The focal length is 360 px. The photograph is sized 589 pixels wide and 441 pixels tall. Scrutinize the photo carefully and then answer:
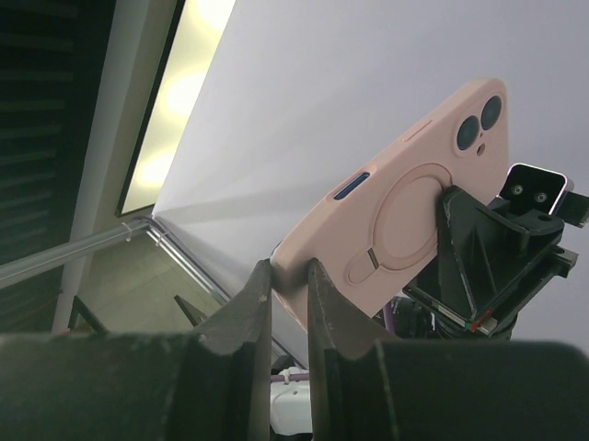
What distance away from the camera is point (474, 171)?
0.189 meters

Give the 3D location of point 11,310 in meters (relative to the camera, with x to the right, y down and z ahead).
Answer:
(-2.078, 0.623, 2.601)

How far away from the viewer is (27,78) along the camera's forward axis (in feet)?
5.335

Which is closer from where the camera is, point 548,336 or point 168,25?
point 548,336

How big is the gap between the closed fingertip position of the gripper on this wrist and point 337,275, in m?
0.020

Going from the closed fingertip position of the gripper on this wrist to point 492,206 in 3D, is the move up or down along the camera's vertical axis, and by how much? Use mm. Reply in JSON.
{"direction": "up", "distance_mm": 31}

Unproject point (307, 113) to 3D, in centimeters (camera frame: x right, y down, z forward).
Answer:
(2.2, -19.9, 63.7)

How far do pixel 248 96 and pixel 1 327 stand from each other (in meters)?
2.999

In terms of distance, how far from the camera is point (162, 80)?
223.7 centimetres

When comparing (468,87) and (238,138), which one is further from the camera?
(238,138)

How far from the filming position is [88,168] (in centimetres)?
224.0

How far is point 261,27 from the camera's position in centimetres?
62.8

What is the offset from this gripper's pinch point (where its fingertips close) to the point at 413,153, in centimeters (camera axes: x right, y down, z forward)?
(5.3, -4.9, 0.6)

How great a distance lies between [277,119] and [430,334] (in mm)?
498

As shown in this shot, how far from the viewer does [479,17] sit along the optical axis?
1.552 feet

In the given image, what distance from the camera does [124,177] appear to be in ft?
8.280

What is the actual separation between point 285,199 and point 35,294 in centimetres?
288.1

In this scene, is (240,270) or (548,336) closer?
(548,336)

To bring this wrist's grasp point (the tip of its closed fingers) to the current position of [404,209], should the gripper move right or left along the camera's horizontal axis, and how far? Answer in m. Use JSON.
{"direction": "right", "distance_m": 0.051}

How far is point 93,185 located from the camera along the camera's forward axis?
2.295 meters

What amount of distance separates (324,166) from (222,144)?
0.786 ft

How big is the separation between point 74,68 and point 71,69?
15 mm

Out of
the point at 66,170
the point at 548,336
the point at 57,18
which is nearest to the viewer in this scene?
the point at 548,336

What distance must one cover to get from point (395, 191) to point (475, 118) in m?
0.059

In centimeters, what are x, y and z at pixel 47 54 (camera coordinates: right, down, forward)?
(-113.9, -78.4, 163.3)

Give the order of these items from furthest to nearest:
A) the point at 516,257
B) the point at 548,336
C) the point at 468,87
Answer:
the point at 548,336 → the point at 516,257 → the point at 468,87

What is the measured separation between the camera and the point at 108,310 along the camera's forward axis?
2.917 meters
